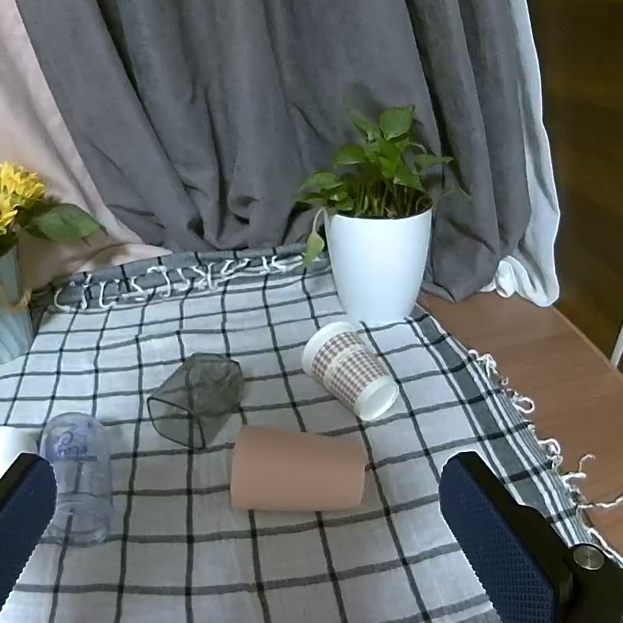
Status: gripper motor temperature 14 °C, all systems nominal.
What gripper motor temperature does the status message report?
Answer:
The status message reports a gripper motor temperature of 14 °C.
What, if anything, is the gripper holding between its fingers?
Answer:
The gripper is not holding anything between its fingers.
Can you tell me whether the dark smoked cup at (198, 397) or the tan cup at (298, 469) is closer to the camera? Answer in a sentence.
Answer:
I'd say the tan cup.
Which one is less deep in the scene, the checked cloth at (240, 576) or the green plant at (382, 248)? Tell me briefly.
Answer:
The checked cloth, I think.
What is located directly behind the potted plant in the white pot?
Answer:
A grey curtain hangs directly behind the potted plant.
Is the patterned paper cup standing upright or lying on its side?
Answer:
The patterned paper cup is lying on its side.
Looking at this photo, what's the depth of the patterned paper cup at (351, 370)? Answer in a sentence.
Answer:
I'd estimate 45.5cm.
